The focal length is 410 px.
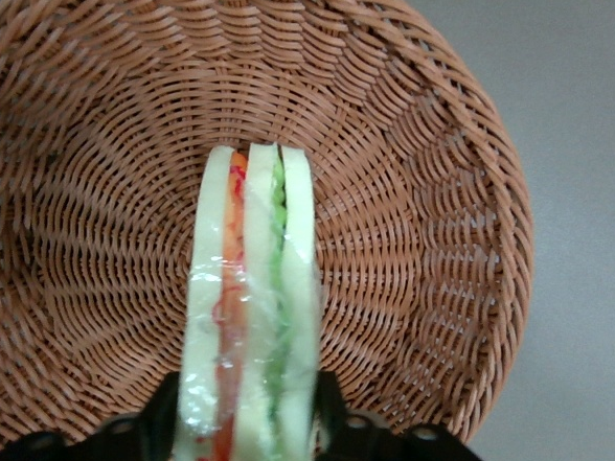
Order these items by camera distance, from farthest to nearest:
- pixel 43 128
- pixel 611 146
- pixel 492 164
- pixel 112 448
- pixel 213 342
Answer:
1. pixel 611 146
2. pixel 43 128
3. pixel 492 164
4. pixel 213 342
5. pixel 112 448

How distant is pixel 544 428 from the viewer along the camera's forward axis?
267 millimetres

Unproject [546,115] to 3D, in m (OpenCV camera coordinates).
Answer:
(0.136, -0.065, 0.229)

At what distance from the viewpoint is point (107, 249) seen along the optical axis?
0.723 feet

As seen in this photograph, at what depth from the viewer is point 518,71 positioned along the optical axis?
0.736 feet

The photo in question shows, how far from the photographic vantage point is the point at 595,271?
9.75 inches

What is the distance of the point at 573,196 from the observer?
23.8 centimetres

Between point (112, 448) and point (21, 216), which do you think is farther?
point (21, 216)

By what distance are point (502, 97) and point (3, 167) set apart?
26.4 cm

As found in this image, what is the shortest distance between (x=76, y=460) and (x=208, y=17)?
0.571 feet

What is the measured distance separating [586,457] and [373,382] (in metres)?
0.162

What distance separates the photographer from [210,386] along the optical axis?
0.456 feet

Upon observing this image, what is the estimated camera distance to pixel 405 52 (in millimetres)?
166

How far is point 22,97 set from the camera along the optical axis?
18.4 centimetres

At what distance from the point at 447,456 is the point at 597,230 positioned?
20.9 centimetres

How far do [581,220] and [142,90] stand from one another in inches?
10.16

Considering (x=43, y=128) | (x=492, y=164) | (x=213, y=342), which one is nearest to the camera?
(x=213, y=342)

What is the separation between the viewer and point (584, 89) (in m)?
0.227

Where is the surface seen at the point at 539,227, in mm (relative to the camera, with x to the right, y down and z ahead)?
(138, -2, 241)

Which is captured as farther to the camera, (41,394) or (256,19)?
(41,394)

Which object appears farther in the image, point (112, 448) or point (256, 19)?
point (256, 19)

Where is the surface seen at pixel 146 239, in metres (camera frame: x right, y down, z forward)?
(-0.088, 0.005, 0.222)

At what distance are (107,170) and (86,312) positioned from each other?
80mm
